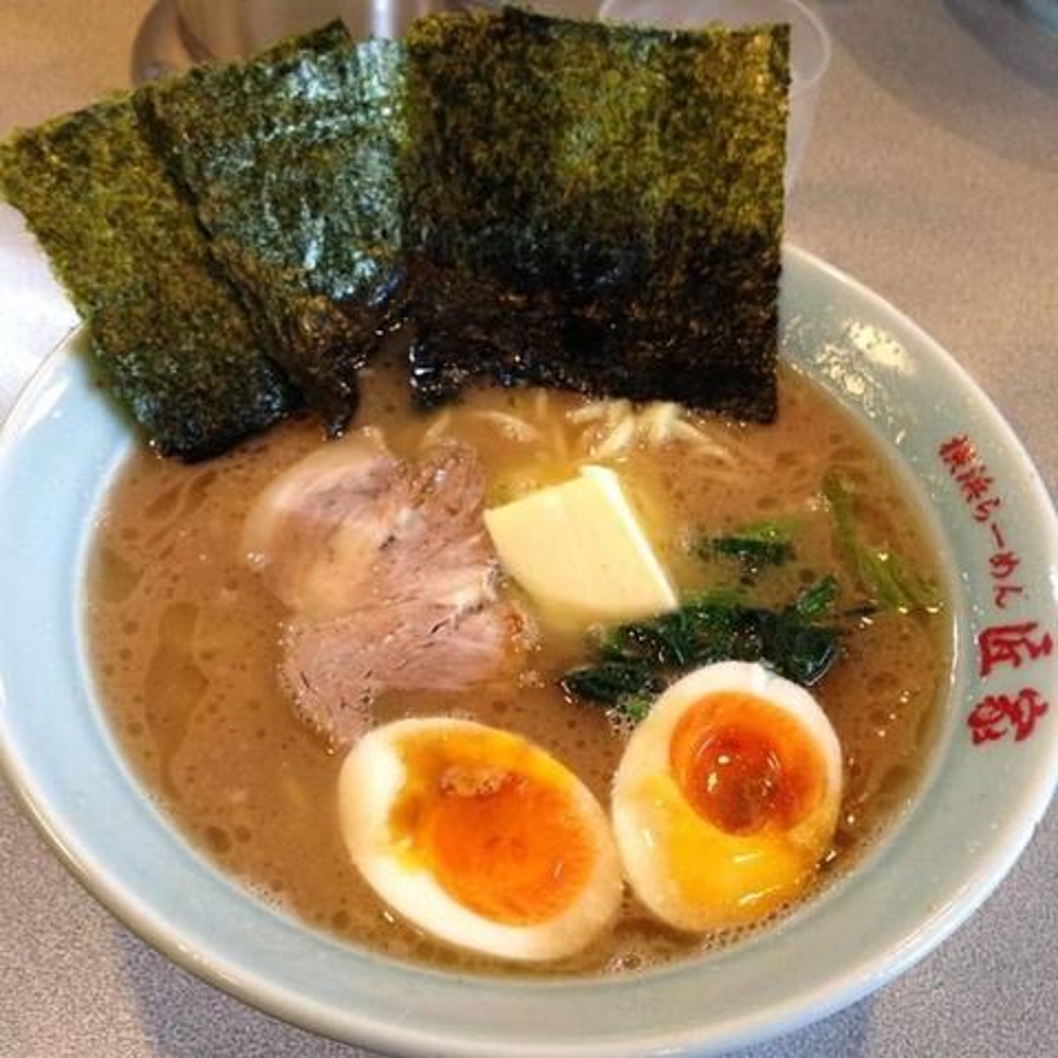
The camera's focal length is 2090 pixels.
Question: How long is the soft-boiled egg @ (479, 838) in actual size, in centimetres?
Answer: Best guess, 5.8 cm.

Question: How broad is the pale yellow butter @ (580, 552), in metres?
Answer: Around 0.032 m across.

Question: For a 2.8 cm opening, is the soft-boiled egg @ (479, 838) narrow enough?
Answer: No

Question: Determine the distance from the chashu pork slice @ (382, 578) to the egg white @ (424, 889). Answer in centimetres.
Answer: The distance is about 8.1 cm.

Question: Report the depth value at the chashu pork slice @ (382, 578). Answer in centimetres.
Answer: Somewhere near 44.5 cm.

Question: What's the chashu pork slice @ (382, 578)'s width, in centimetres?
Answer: About 5.5 cm, judging by the image.

